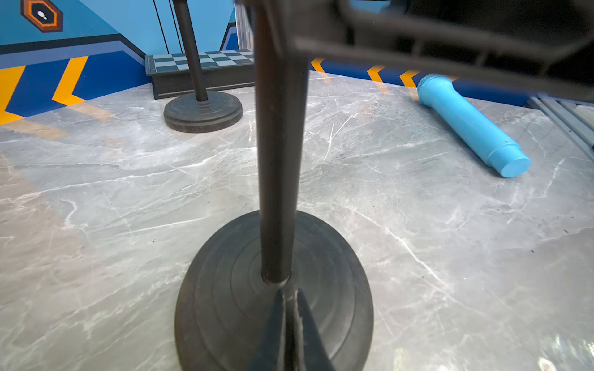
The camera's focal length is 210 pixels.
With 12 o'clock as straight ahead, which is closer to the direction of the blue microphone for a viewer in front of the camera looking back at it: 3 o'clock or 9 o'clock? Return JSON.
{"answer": "9 o'clock"}
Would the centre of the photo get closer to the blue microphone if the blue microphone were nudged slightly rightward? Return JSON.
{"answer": "no"}
